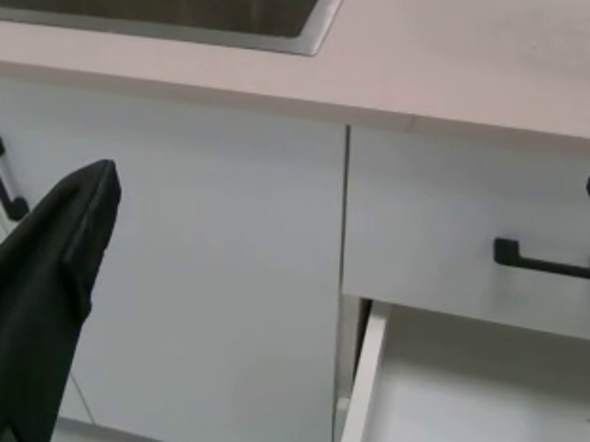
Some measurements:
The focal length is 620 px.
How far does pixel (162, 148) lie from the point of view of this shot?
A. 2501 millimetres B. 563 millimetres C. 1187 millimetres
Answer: B
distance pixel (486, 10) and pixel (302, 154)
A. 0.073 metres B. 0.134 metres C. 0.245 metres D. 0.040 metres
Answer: C
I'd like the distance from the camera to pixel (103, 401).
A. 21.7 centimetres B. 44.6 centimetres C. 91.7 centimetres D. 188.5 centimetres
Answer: C
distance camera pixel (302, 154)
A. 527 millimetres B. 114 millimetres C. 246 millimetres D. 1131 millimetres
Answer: A
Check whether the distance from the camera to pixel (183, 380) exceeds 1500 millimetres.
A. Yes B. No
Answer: B
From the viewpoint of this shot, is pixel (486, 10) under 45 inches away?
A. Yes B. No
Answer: A
